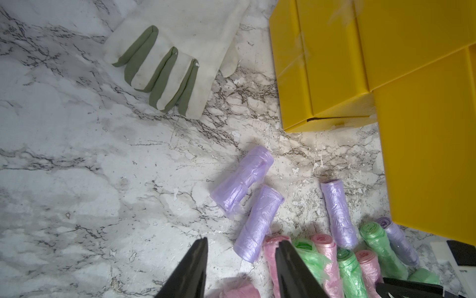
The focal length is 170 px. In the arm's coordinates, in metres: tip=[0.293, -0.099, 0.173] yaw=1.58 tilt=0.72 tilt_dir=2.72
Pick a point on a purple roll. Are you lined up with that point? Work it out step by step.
Purple roll: at (248, 242)
Where the gripper would land if it went straight down: (203, 208)
Offset right in the picture: about 0.058 m
Offset up in the picture: about -0.041 m
Picture right, in the arm's axes = (cos(yaw), sin(yaw)) = (cos(1.58), sin(1.58)) = (-0.009, 1.000)
Picture up, in the arm's axes = (-sin(yaw), cos(yaw)) = (-1.000, -0.009)
Move = offset right * picture right + offset up * picture up = 0.058 * (-0.009, 1.000) + (-0.041) * (-1.000, -0.009) = (0.040, 0.058) m
Goal = tip + move = (0.293, -0.099) + (0.040, 0.058) = (0.333, -0.041) m
Length of the move = sqrt(0.040^2 + 0.058^2) = 0.070 m
Lined up (within 0.02 m)? 0.070 >= 0.02, so no
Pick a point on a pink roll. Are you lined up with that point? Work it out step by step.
Pink roll: at (326, 246)
Where the gripper would land if it went straight down: (203, 208)
Offset right in the picture: about 0.187 m
Offset up in the picture: about -0.060 m
Picture right, in the arm's axes = (cos(yaw), sin(yaw)) = (cos(1.58), sin(1.58)) = (-0.009, 1.000)
Picture up, in the arm's axes = (-sin(yaw), cos(yaw)) = (-1.000, -0.009)
Move = offset right * picture right + offset up * picture up = 0.187 * (-0.009, 1.000) + (-0.060) * (-1.000, -0.009) = (0.058, 0.188) m
Goal = tip + move = (0.293, -0.099) + (0.058, 0.188) = (0.351, 0.089) m
Length of the move = sqrt(0.058^2 + 0.188^2) = 0.197 m
Lined up (within 0.02 m)? 0.197 >= 0.02, so no
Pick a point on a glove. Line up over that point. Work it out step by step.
Glove: at (171, 41)
Where the gripper would land if it went straight down: (203, 208)
Offset right in the picture: about -0.056 m
Offset up in the picture: about 0.226 m
Picture right, in the arm's axes = (cos(yaw), sin(yaw)) = (cos(1.58), sin(1.58)) = (-0.009, 1.000)
Picture up, in the arm's axes = (-sin(yaw), cos(yaw)) = (-1.000, -0.009)
Move = offset right * picture right + offset up * picture up = -0.056 * (-0.009, 1.000) + 0.226 * (-1.000, -0.009) = (-0.225, -0.058) m
Goal = tip + move = (0.293, -0.099) + (-0.225, -0.058) = (0.068, -0.157) m
Length of the move = sqrt((-0.225)^2 + (-0.058)^2) = 0.232 m
Already lined up (within 0.02 m)? 0.232 >= 0.02, so no
